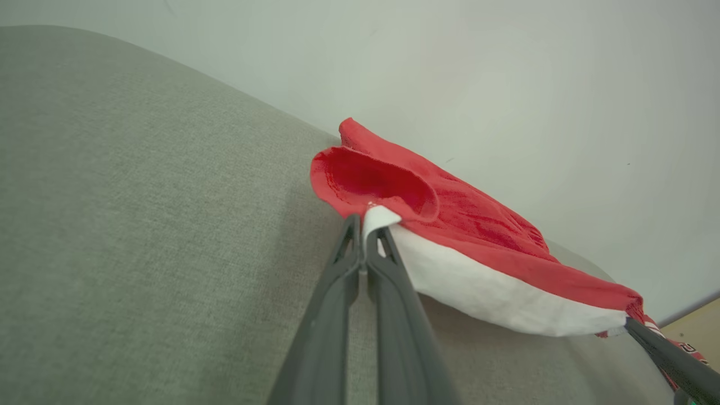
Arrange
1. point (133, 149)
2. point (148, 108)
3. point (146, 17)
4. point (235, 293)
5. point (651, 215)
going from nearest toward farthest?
point (235, 293) → point (133, 149) → point (148, 108) → point (146, 17) → point (651, 215)

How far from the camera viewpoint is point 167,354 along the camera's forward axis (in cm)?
11.7

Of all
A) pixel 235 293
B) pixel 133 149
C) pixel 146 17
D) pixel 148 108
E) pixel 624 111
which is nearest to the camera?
pixel 235 293

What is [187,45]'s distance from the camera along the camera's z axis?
0.450 meters

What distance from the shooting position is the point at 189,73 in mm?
320

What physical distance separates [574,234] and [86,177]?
3.018ft

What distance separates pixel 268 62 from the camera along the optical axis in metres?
0.468

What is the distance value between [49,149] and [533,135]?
67.7 cm

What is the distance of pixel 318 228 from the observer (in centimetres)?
21.0

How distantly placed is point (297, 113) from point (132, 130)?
34.0 cm

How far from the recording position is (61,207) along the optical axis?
137 mm

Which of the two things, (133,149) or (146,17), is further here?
(146,17)

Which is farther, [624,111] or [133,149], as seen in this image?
[624,111]

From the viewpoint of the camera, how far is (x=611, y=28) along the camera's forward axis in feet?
1.442

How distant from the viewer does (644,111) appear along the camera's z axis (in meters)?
0.522

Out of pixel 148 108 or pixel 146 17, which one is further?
pixel 146 17

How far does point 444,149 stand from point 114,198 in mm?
529

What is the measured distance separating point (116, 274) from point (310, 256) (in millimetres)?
103

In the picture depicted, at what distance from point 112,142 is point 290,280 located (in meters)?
0.156

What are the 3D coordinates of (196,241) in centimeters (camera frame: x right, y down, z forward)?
(-9.4, 2.7, 15.9)

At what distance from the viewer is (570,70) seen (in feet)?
1.571

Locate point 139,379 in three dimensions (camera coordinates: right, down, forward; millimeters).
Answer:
(-89, 75, 107)

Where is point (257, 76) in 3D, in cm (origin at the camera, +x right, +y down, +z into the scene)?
(-17.6, -20.9, 48.1)
